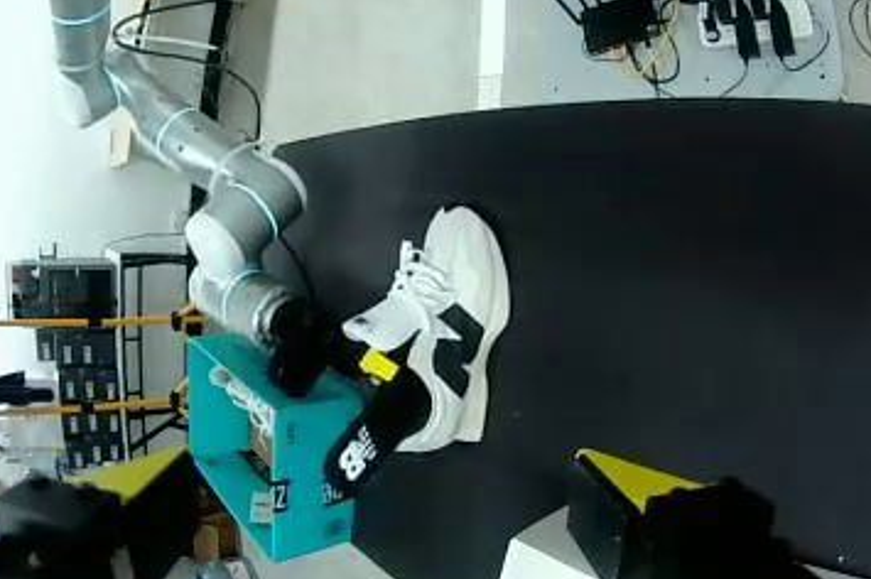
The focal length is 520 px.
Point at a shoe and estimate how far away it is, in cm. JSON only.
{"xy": [445, 307], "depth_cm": 55.5}
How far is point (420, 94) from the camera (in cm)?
180.6
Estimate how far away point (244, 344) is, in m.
0.997
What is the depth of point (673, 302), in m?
0.422
